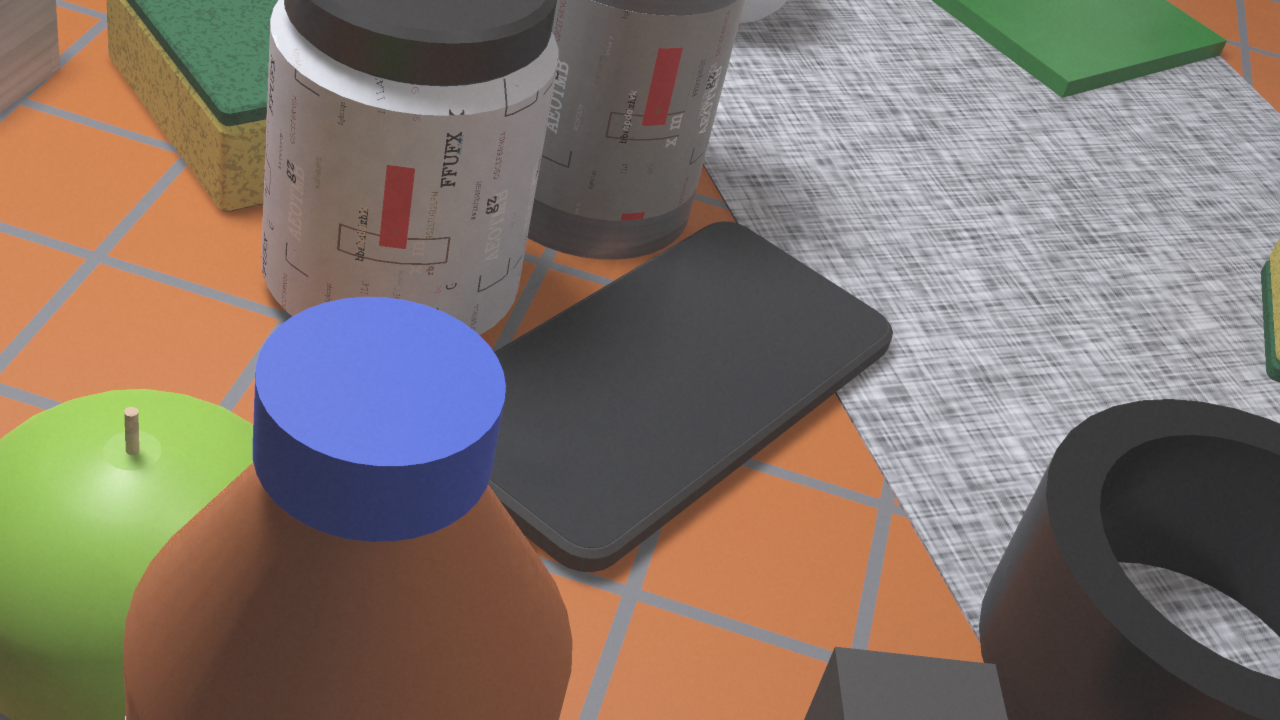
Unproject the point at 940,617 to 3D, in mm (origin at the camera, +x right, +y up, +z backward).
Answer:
(75, -65, -399)

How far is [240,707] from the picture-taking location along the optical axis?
200 mm

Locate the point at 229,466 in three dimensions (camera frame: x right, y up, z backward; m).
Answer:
(-0.079, -0.020, -0.306)

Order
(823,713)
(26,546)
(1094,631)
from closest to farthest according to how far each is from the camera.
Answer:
(26,546)
(823,713)
(1094,631)

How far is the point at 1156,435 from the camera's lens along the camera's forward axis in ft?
1.282

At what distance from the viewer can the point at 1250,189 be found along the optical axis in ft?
1.921

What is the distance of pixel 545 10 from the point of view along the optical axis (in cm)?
38.7

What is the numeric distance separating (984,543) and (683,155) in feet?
0.467

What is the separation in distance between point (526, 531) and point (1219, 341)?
24.9 cm

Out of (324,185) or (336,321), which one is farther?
(324,185)

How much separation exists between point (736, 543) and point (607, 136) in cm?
12.5

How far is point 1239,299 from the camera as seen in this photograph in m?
0.530

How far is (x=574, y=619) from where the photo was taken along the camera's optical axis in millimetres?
377

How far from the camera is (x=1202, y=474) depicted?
403 mm

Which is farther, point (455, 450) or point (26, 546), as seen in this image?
point (26, 546)

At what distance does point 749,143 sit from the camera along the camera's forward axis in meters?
0.545

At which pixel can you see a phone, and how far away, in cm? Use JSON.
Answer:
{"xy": [667, 388], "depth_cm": 43.1}

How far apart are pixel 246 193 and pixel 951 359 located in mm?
214
